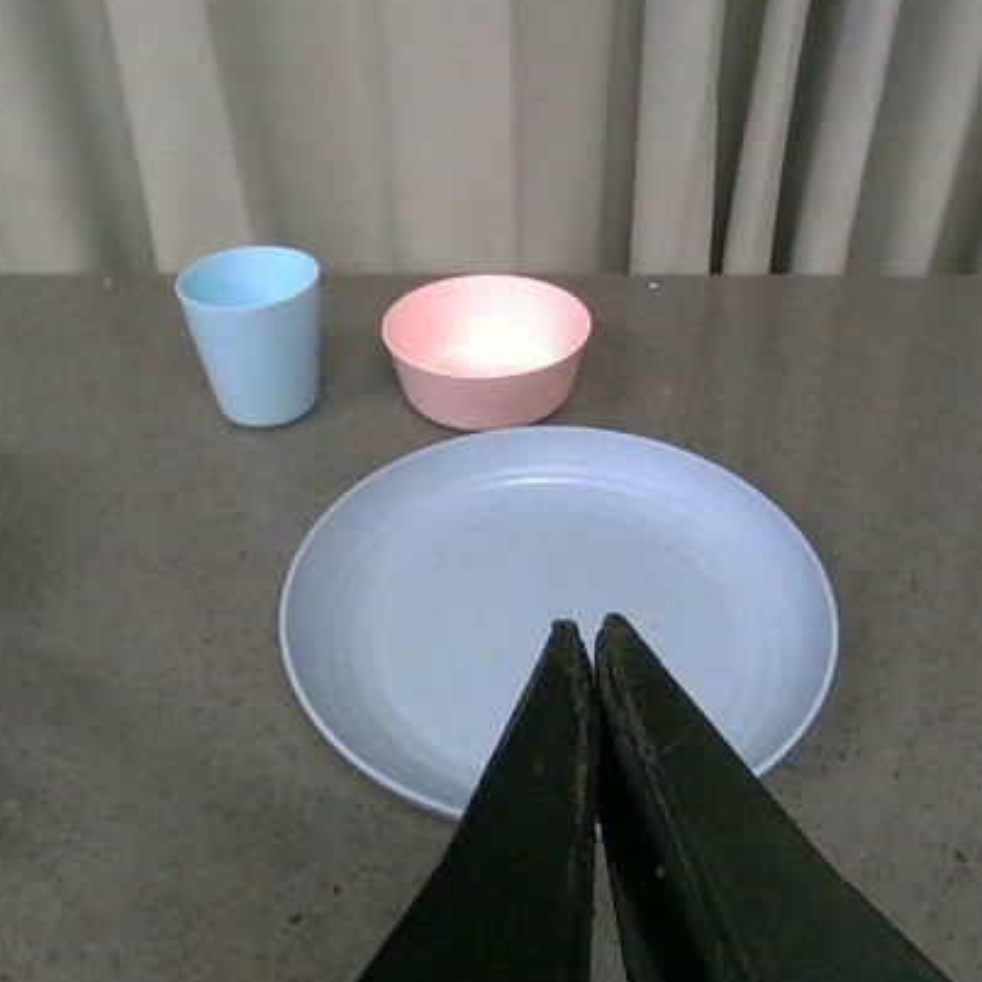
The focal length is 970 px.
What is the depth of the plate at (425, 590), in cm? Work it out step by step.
Physical span: about 22.0 cm
Edges: (284, 652), (824, 574)
Span in the image = sqrt((824 - 284)^2 + (652 - 574)^2) = 546 px
Distance from the camera = focal length * physical span / span in the image = 970 * 22.0 / 546 = 39.1 cm
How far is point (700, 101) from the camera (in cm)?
62.8
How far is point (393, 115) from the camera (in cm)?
65.4
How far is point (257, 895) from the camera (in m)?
0.317
